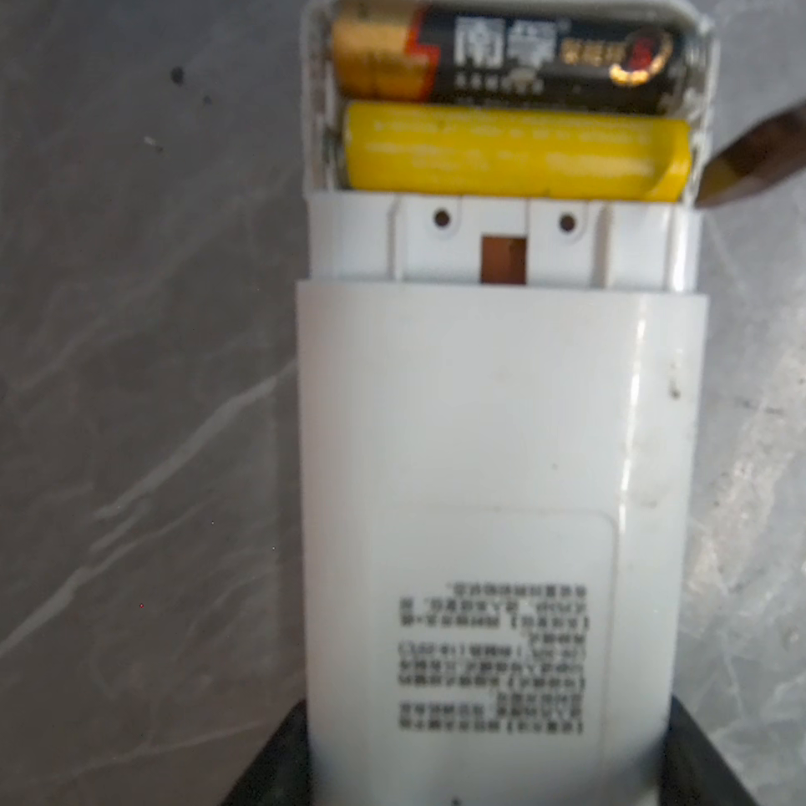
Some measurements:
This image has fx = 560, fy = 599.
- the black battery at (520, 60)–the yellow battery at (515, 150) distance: 10 millimeters.
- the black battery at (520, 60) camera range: 67 millimeters.
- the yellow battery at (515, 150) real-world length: 42 millimeters.
